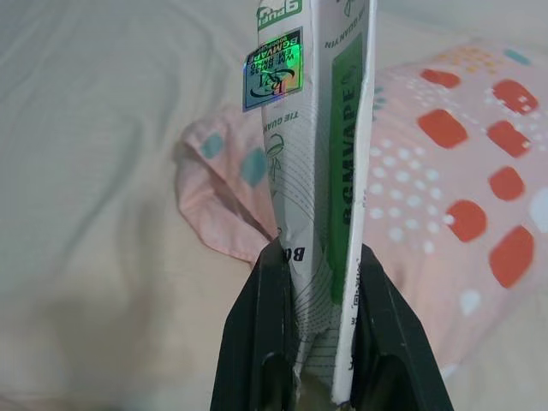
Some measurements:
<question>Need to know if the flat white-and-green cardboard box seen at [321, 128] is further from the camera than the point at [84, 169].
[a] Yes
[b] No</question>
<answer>[b] No</answer>
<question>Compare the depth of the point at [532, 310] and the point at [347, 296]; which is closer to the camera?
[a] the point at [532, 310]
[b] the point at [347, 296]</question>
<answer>[b] the point at [347, 296]</answer>
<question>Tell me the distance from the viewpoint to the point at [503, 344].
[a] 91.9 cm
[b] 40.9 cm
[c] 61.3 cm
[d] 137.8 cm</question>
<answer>[b] 40.9 cm</answer>
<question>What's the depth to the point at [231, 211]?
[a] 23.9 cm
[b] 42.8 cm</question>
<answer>[b] 42.8 cm</answer>
